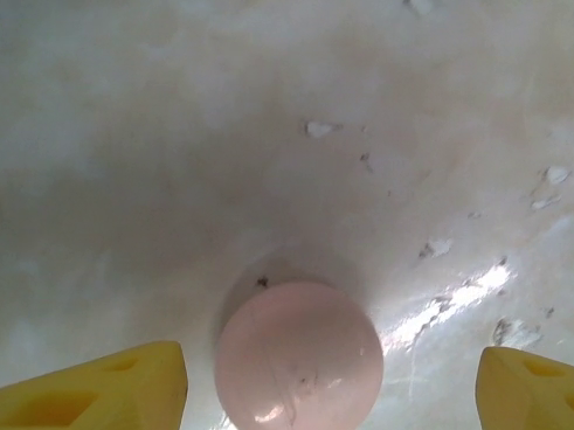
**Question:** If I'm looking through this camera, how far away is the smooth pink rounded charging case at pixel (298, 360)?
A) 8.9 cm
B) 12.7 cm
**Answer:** B) 12.7 cm

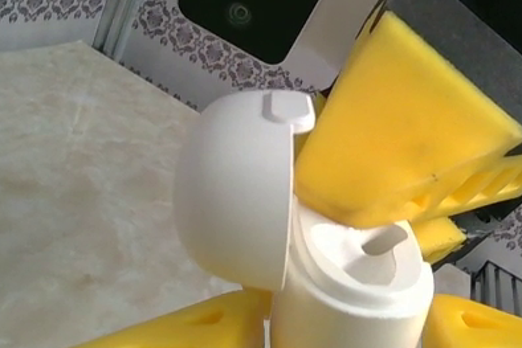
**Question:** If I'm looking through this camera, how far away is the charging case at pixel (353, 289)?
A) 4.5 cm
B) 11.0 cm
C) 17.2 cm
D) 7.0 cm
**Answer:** D) 7.0 cm

